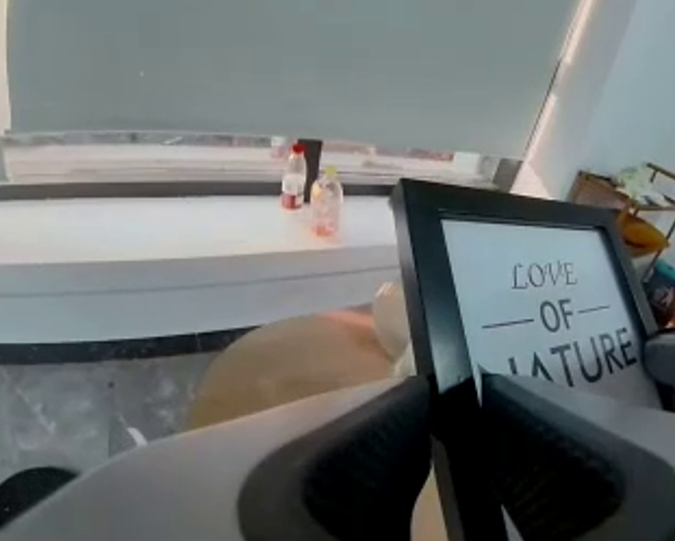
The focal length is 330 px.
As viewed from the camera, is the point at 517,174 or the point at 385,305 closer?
the point at 385,305

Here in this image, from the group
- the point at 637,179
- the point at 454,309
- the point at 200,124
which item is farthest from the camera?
the point at 637,179

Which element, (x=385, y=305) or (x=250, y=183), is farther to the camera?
(x=250, y=183)

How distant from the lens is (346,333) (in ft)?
2.236

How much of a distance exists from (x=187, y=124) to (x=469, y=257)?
100.6 centimetres

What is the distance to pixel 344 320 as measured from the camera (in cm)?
70.7

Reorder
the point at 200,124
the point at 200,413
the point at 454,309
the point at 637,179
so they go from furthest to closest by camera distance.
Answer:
the point at 637,179 > the point at 200,124 > the point at 200,413 > the point at 454,309

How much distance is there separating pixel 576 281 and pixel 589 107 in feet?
4.671

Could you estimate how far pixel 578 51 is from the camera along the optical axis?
3.096 ft

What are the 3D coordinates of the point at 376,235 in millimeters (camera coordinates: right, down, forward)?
(126, -115, 1100)

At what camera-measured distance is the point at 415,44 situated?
2.928 feet

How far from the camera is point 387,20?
0.828m

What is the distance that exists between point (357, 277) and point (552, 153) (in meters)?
1.049

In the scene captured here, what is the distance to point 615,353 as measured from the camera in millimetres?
115

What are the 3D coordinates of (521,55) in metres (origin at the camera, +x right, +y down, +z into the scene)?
(0.680, -0.859, 0.978)

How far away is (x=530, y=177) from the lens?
4.408 ft

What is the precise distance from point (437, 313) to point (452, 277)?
15 mm

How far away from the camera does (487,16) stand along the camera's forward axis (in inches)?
33.73

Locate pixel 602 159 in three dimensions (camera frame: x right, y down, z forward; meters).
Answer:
(1.234, -0.515, 1.153)

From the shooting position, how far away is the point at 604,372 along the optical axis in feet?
0.372

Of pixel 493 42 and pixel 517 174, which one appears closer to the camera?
pixel 493 42

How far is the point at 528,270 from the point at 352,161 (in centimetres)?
135.8

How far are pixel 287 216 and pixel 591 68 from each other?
136.5cm
